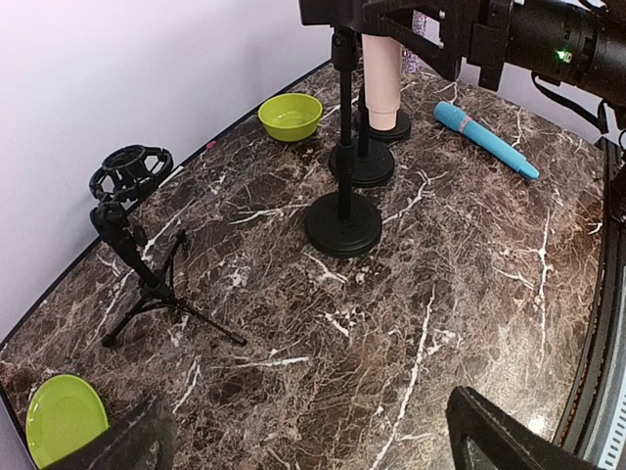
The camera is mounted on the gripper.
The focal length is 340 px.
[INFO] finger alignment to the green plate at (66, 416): 31.8 cm to the left and 25.9 cm down
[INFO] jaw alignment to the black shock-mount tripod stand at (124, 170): 18.4 cm to the left and 2.5 cm up
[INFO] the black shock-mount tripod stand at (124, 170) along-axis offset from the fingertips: 23.6 cm
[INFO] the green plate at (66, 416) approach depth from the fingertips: 13.2 cm
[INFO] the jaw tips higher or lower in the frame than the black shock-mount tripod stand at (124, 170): lower
